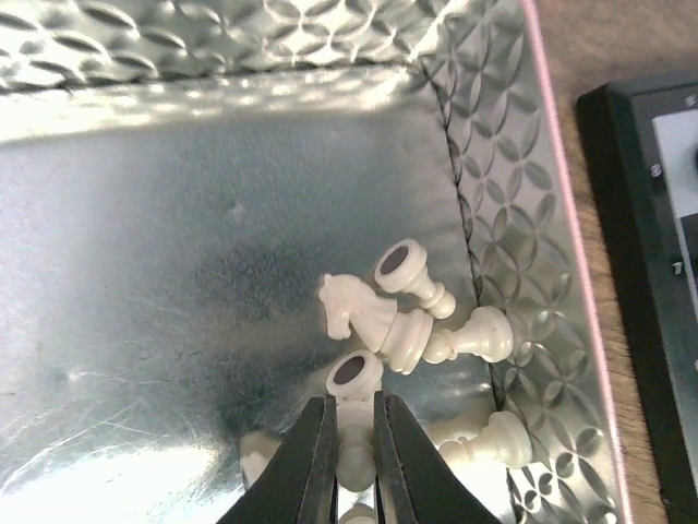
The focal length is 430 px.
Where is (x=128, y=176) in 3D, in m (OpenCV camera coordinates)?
(-0.059, -0.024, 0.112)

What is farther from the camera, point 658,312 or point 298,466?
point 658,312

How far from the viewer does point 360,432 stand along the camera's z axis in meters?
0.09

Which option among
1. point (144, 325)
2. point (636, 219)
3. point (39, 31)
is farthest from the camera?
point (636, 219)

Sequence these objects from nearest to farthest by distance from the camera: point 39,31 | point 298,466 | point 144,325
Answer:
point 298,466, point 39,31, point 144,325

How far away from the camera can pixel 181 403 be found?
11.2 cm

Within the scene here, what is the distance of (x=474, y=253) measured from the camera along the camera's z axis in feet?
0.42

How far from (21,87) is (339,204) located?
0.276ft

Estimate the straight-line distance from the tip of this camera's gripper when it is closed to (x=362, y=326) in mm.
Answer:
27

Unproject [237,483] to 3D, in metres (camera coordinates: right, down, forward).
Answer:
(-0.031, 0.058, 0.114)

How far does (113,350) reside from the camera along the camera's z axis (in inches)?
4.28

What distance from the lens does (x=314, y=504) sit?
2.39 inches

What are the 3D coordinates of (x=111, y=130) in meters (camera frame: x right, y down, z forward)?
(-0.063, -0.035, 0.111)

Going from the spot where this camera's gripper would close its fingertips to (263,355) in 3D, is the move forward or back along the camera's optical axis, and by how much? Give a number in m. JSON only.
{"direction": "forward", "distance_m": 0.022}

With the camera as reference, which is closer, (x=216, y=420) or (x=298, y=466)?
(x=298, y=466)

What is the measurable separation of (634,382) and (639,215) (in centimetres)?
5.9

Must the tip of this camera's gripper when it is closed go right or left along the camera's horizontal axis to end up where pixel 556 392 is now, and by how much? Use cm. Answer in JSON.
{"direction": "right", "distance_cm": 4.8}

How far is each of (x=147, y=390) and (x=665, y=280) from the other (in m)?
0.16

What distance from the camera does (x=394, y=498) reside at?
0.195ft

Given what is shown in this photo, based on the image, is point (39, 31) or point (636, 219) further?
point (636, 219)

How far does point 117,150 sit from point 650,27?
0.19 m

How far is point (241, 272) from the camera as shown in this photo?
11.7 centimetres

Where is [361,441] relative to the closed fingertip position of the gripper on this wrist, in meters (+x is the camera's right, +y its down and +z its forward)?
(0.001, 0.002, -0.006)

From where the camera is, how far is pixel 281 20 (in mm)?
96

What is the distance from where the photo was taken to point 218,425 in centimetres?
11.3

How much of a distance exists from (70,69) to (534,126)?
0.11 meters

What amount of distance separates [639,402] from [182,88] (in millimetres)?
178
